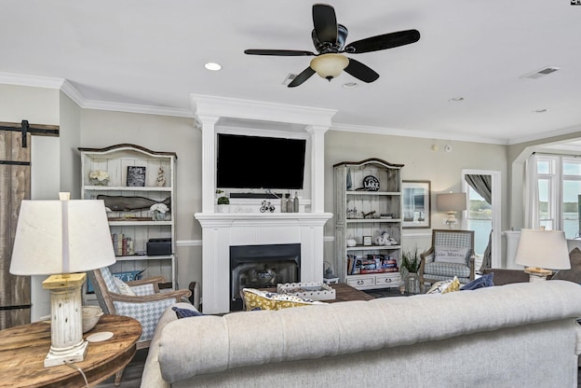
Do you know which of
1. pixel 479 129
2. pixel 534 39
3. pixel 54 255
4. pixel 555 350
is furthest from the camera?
pixel 479 129

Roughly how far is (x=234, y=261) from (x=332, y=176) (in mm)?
2021

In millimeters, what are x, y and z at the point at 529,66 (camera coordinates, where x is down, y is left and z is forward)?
(-1125, -2115, 2798)

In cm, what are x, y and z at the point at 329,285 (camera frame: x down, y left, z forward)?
(97, -41, 336)

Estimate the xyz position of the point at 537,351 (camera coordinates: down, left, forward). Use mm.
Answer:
(765, -1205, 1540)

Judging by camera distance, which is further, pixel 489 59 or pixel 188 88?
pixel 188 88

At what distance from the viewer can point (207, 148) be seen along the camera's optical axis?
3.83 m

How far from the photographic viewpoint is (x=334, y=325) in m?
1.21

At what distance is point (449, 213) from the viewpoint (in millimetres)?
5578

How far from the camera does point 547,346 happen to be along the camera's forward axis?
157 centimetres

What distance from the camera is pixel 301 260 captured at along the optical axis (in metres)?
4.21

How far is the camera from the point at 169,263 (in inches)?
158

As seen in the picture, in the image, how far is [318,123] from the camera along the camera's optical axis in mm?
4218

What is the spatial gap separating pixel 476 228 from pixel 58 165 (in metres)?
6.60

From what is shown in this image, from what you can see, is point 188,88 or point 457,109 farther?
point 457,109

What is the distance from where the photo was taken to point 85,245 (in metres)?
1.32

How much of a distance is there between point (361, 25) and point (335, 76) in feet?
1.32

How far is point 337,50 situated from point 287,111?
2017mm

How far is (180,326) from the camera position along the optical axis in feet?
3.61

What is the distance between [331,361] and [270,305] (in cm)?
43

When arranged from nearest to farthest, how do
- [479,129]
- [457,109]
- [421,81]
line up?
1. [421,81]
2. [457,109]
3. [479,129]

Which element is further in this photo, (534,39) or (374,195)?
(374,195)

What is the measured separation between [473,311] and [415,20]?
182 cm
